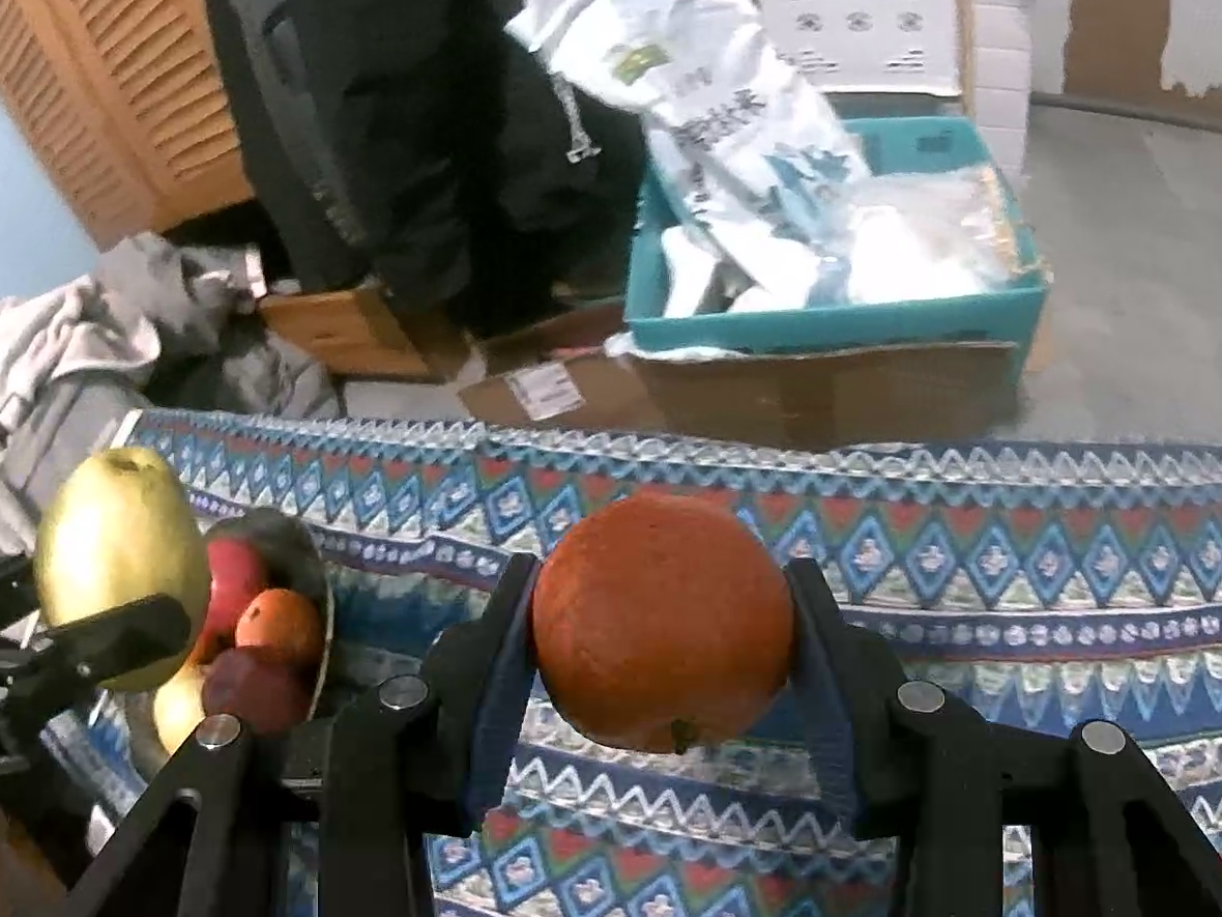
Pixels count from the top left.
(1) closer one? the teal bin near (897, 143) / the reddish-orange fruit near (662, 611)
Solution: reddish-orange fruit
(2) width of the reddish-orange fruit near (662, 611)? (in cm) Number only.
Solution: 4.2
